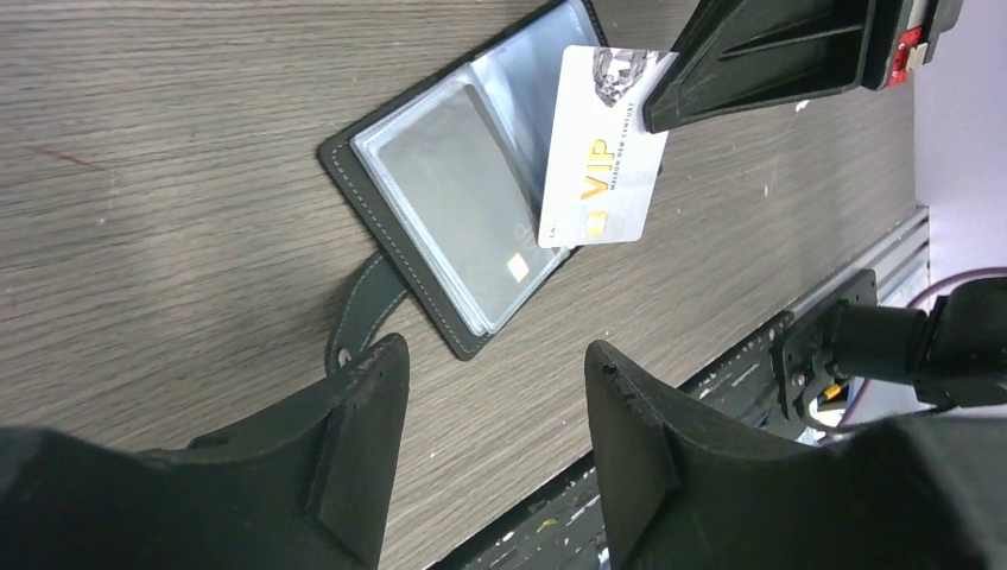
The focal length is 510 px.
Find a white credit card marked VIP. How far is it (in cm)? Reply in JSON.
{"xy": [606, 153], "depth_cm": 21.8}
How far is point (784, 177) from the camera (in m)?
0.392
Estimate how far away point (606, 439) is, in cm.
11.8
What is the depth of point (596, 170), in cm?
22.2
